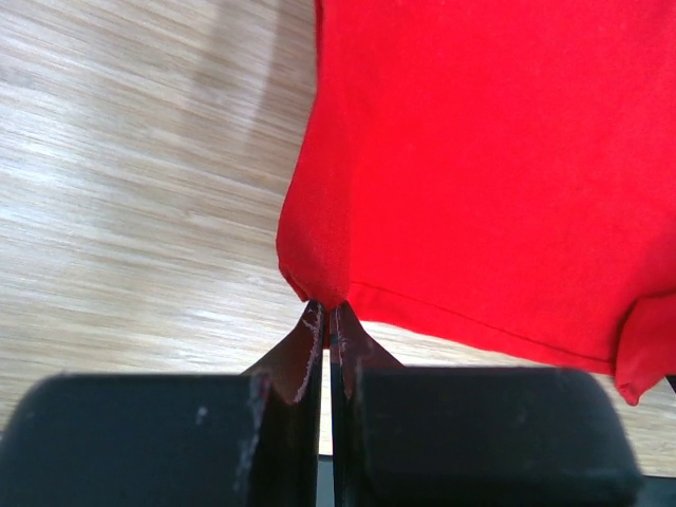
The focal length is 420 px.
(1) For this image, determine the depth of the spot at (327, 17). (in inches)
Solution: 6.4 inches
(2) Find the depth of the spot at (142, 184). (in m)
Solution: 0.168 metres
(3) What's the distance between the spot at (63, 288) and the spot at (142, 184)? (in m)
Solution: 0.056 metres
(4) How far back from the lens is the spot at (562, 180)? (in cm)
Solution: 22.6 centimetres
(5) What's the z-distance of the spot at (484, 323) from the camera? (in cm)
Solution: 24.6 centimetres
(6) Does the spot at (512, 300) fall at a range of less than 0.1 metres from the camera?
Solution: nope
